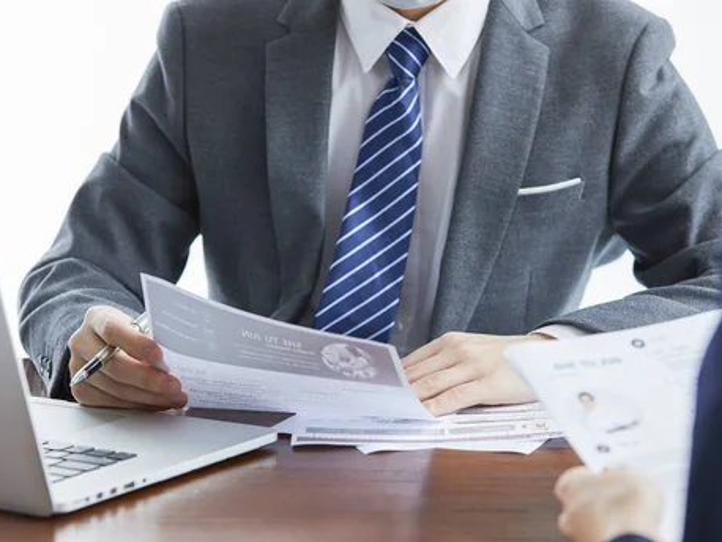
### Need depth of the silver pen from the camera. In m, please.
1.6 meters

